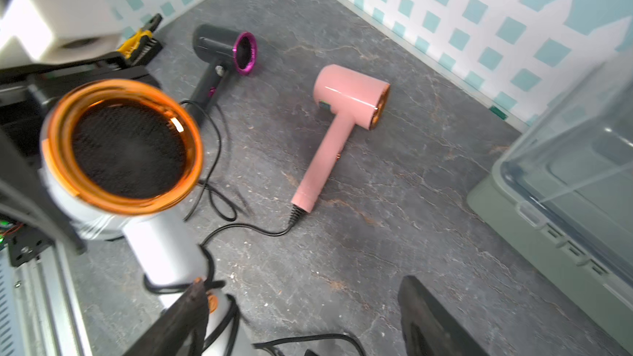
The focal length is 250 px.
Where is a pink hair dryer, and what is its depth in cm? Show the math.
Position in the image: (348, 92)
Edges: (307, 212), (357, 72)
Apparent size = √((357 − 307)² + (212 − 72)²) = 149 px
Real size ≈ 22.0 cm
Distance from the camera = focal length × real size / apparent size = 250 × 22.0 / 149 = 36.9 cm
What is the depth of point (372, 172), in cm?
40.3
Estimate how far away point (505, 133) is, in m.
0.398
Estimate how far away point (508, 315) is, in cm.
31.0
